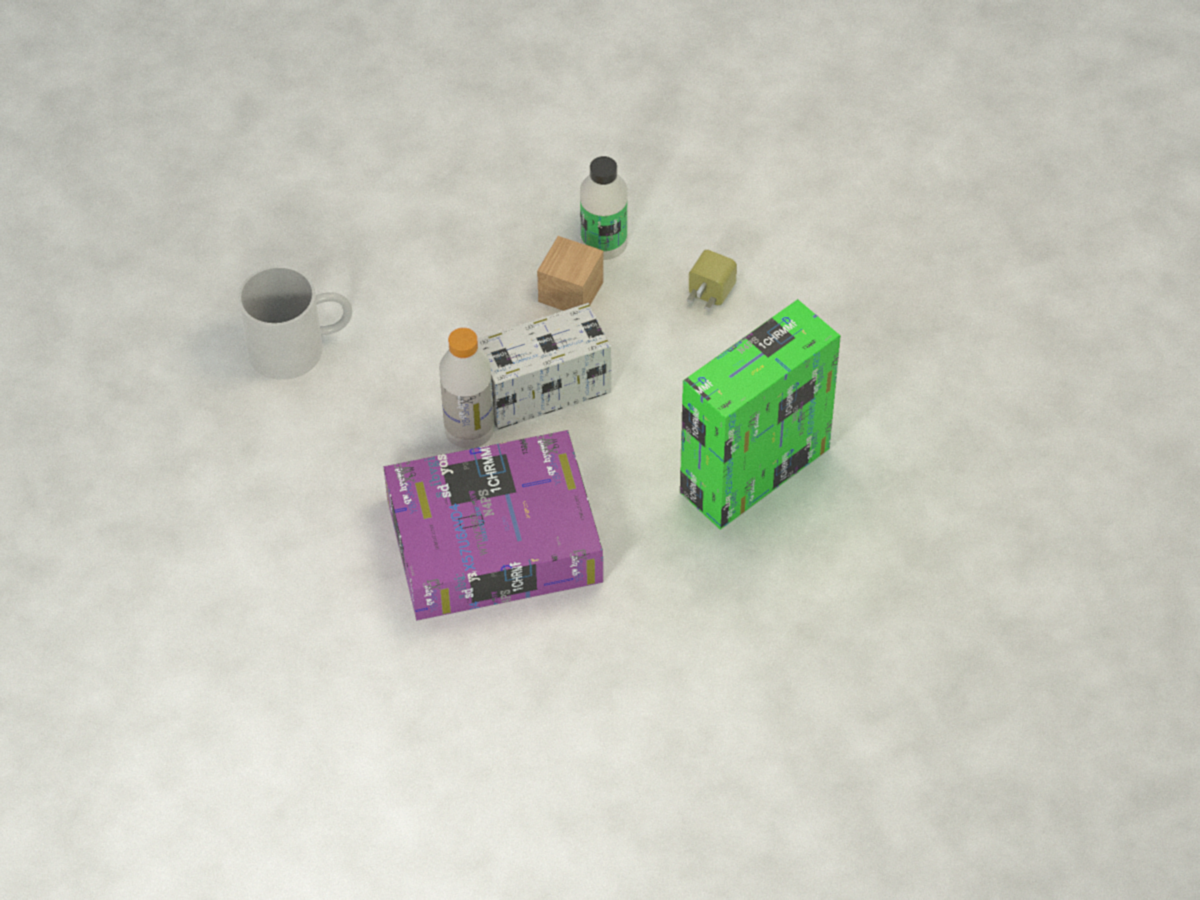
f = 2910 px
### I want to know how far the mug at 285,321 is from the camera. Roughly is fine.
3.2 meters

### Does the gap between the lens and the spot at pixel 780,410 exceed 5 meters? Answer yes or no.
no

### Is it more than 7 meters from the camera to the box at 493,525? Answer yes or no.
no

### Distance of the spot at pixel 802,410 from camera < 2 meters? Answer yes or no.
no

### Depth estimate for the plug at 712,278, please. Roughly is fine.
3.1 meters

